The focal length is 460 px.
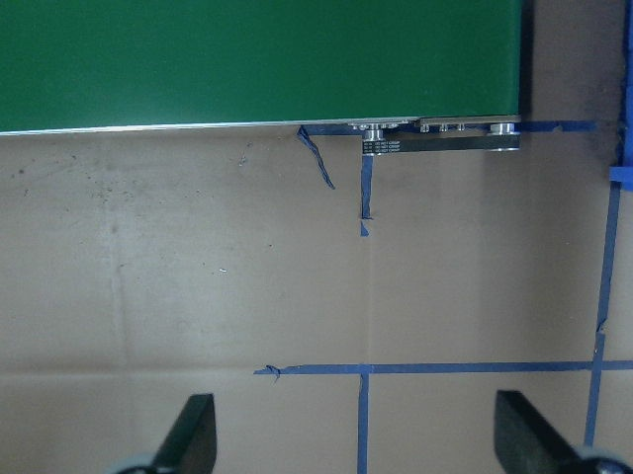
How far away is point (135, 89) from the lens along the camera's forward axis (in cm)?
35.9

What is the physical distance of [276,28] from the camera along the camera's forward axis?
352 millimetres

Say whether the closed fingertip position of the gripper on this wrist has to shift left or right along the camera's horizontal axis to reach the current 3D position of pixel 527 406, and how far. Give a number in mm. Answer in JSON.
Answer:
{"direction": "right", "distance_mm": 48}

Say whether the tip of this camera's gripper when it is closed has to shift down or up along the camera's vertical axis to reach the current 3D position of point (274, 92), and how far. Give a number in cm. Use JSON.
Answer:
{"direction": "up", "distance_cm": 17.1}

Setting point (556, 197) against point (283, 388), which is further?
point (283, 388)

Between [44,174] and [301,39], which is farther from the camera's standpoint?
[44,174]

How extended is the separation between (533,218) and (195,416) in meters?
0.405

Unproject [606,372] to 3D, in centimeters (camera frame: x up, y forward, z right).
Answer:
(-14.0, 47.2, 29.7)

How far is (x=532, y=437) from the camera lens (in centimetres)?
11.9

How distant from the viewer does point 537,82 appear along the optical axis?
424 millimetres

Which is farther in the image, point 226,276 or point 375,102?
point 226,276

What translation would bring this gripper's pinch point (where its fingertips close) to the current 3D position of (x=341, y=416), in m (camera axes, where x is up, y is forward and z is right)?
(-0.130, 0.321, 0.012)

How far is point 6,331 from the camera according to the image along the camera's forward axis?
467mm

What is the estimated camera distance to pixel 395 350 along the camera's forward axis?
0.469 metres

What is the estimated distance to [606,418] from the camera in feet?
1.577

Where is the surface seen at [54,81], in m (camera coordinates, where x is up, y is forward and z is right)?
(0.122, 0.360, -0.207)

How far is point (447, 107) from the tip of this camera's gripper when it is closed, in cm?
26.9

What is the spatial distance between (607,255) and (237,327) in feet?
1.227

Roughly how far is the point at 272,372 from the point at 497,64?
35.1 cm

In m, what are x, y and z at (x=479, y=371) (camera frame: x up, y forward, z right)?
(-0.139, 0.472, 0.165)

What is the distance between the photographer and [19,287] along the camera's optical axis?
0.459 metres

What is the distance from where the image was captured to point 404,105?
358 millimetres

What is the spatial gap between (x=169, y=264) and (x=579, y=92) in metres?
0.422

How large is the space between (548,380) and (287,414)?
272mm

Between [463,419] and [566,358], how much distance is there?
122 millimetres
